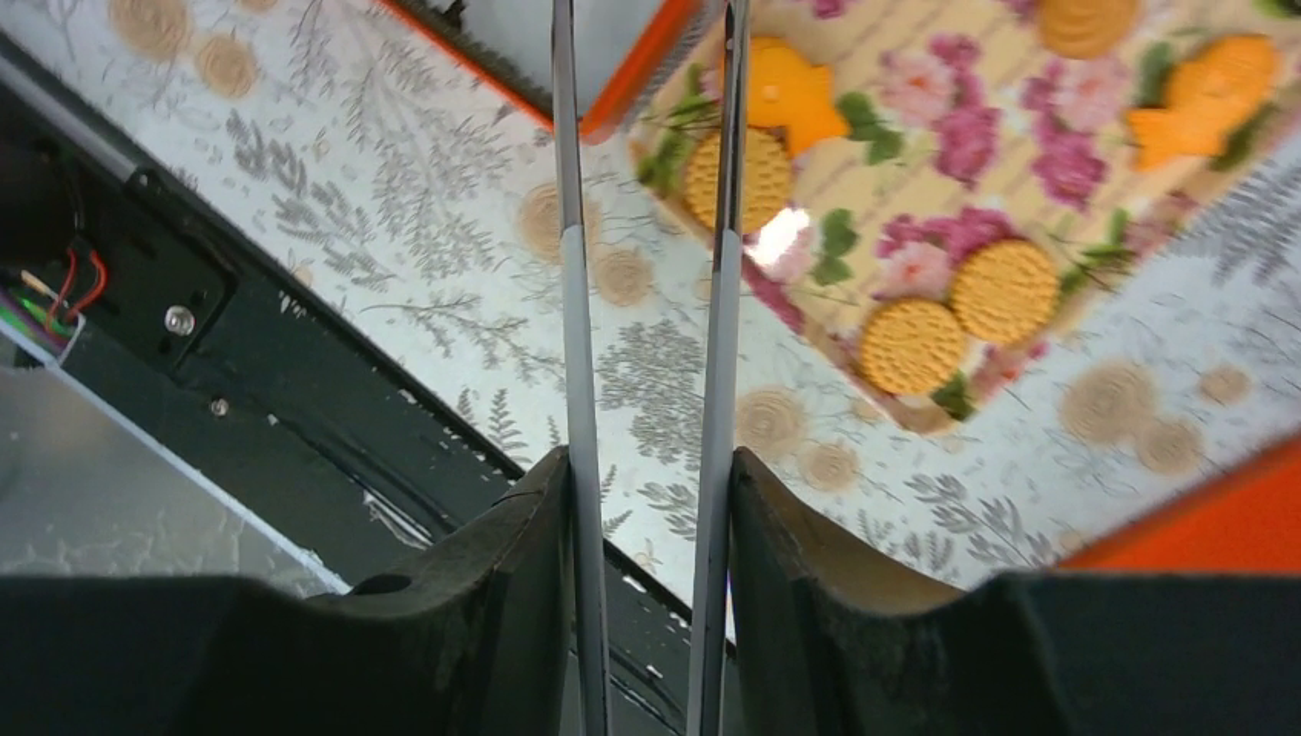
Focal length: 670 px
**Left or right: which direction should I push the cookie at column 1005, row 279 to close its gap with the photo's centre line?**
Left.

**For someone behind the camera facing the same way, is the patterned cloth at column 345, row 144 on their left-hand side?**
Yes.

